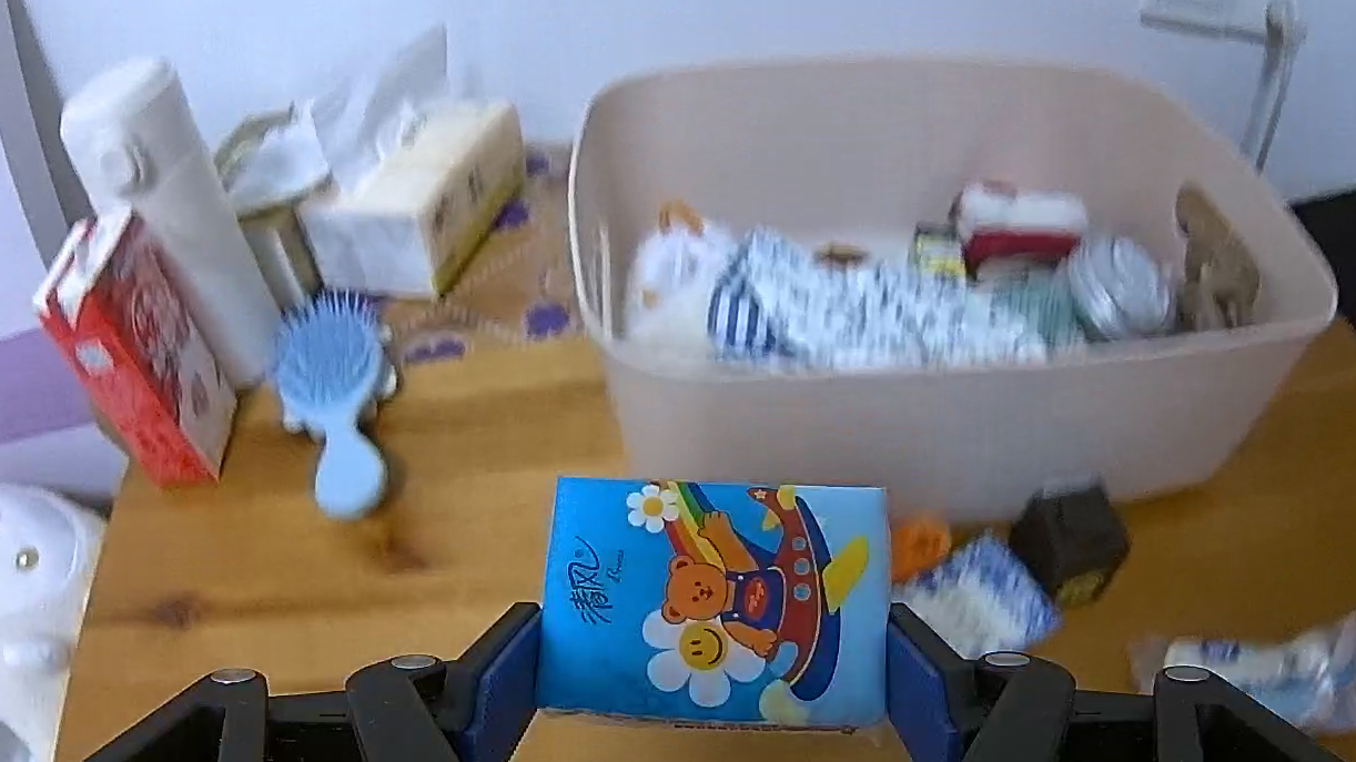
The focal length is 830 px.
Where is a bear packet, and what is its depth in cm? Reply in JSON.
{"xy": [687, 600], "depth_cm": 13.1}
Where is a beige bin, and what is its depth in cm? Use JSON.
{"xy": [859, 150], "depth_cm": 38.5}
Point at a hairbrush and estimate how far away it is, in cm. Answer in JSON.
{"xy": [329, 371], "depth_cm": 36.4}
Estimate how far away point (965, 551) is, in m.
0.297
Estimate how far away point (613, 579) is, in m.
0.132
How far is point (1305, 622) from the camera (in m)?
0.290
